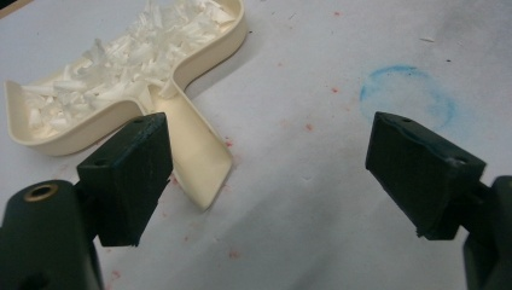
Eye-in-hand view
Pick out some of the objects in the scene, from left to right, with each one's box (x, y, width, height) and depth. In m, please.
- cream plastic dustpan: [5, 0, 243, 209]; 0.147 m
- white plastic shaving: [23, 0, 211, 138]; 0.173 m

